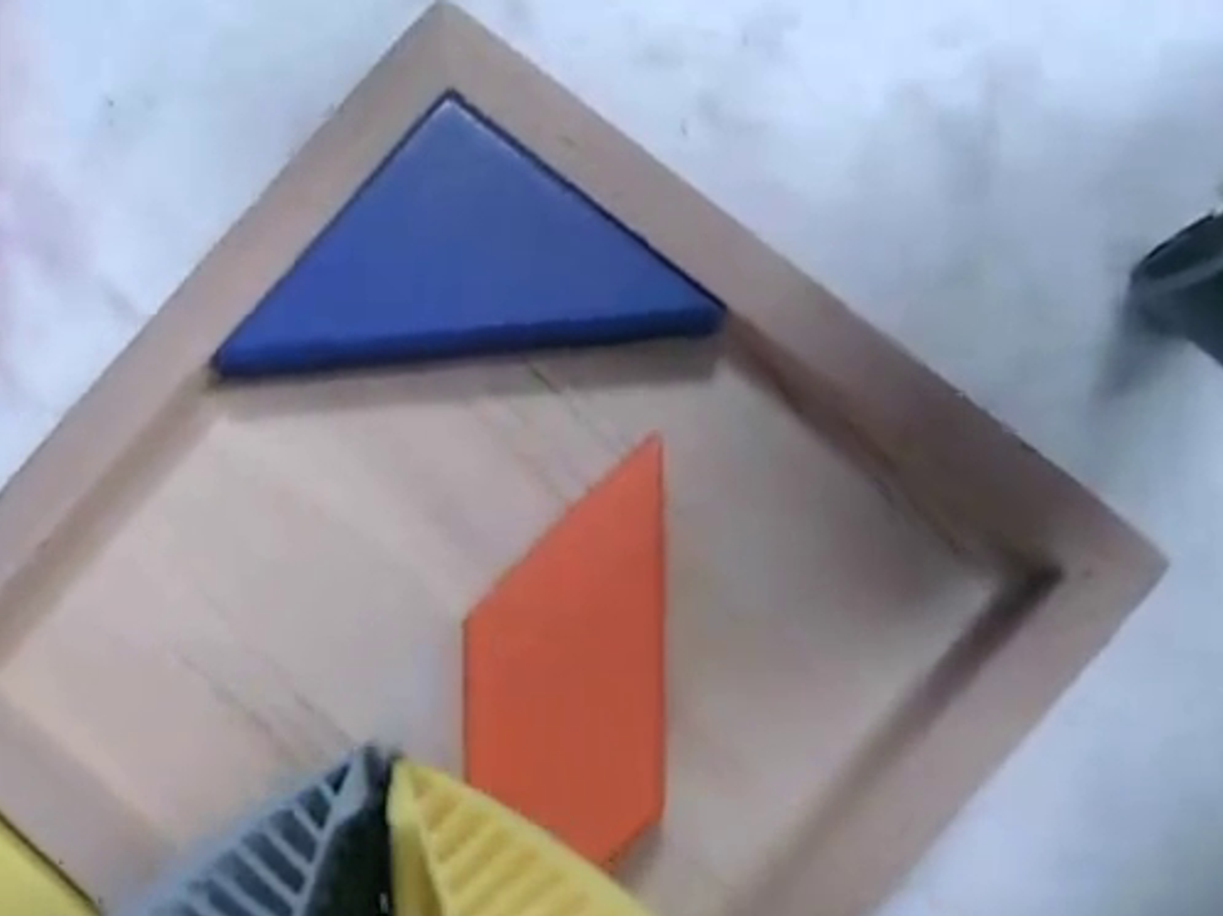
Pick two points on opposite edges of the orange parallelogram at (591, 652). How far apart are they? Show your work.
Actual size: about 2.7 cm
Edges: (465, 652), (664, 652)
Size in the image = 664 - 465 = 199 px
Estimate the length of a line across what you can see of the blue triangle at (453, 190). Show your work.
Actual size: about 3.6 cm
Edges: (445, 94), (469, 354)
Size in the image = sqrt((469 - 445)^2 + (354 - 94)^2) = 261 px
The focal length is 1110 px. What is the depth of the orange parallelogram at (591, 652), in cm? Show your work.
Distance = focal length * actual size / size in the image = 1110 * 2.7 / 199 = 15.1 cm
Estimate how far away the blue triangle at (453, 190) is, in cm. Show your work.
Distance = focal length * actual size / size in the image = 1110 * 3.6 / 261 = 15.3 cm
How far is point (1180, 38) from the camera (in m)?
0.153
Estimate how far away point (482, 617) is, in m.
0.150
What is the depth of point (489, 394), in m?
0.155
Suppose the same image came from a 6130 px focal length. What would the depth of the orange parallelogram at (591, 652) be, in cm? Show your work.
Distance = focal length * actual size / size in the image = 6130 * 2.7 / 199 = 83.2 cm
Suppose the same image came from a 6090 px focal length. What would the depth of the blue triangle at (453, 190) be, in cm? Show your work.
Distance = focal length * actual size / size in the image = 6090 * 3.6 / 261 = 84.0 cm
